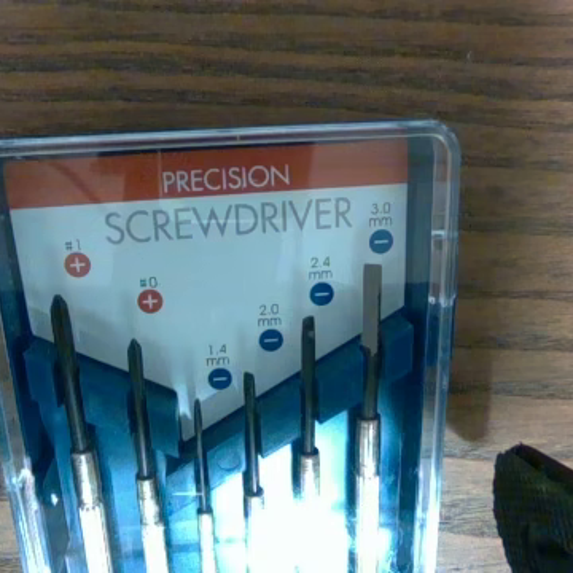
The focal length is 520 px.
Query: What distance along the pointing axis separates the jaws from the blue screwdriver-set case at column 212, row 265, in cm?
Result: 0.8 cm.
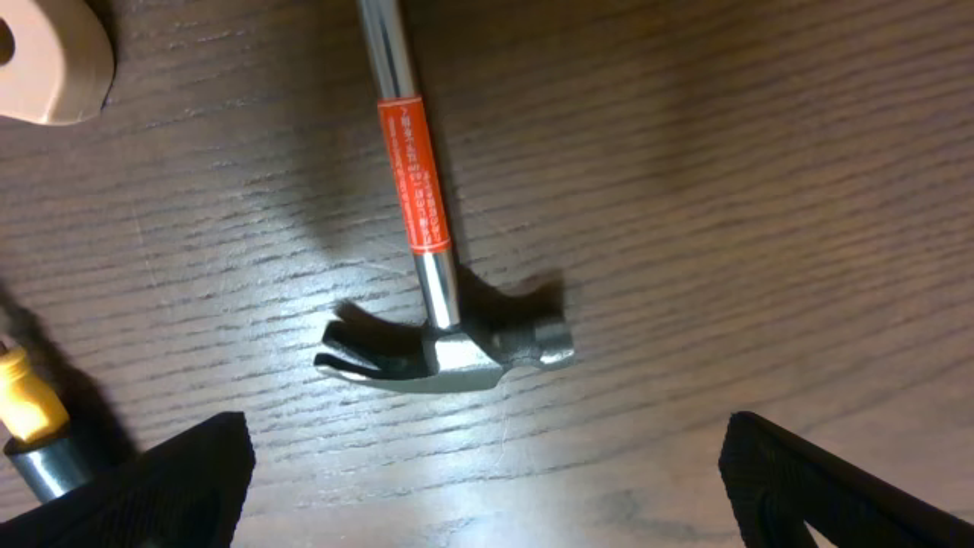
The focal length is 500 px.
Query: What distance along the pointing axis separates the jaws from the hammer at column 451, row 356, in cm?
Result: 3.6 cm.
